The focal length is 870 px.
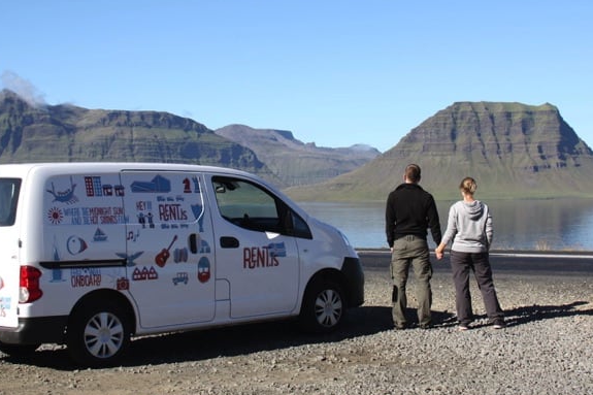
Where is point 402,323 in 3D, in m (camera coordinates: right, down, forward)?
(1.38, 1.63, 11.23)

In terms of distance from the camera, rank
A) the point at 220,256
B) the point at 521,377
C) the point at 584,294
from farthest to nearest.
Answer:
the point at 584,294 > the point at 220,256 > the point at 521,377

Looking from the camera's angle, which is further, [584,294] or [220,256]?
[584,294]

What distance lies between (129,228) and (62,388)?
1.94m

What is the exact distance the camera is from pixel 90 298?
907 cm

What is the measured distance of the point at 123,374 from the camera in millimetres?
8635

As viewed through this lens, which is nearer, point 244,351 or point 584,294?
point 244,351

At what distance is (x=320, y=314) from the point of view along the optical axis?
10951mm

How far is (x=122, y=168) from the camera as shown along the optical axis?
9.42 m

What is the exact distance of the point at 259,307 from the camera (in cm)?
1030

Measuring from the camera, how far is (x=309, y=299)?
10.8 metres

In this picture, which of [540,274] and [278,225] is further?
[540,274]

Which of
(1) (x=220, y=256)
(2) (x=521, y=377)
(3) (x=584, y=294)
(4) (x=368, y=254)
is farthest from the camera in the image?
(4) (x=368, y=254)

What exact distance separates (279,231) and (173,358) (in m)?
2.08

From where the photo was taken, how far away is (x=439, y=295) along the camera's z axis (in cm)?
1469

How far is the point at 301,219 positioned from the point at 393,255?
1.45 m

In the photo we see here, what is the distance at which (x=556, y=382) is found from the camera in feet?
26.1

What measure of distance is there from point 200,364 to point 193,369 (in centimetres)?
29

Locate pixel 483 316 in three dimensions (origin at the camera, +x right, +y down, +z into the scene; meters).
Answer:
(2.66, 1.69, 12.29)

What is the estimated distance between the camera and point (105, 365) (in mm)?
9079

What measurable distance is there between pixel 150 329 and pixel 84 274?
0.99 m

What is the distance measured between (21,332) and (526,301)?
8.21 meters

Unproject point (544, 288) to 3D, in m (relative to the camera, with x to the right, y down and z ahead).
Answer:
(4.41, 1.62, 15.34)
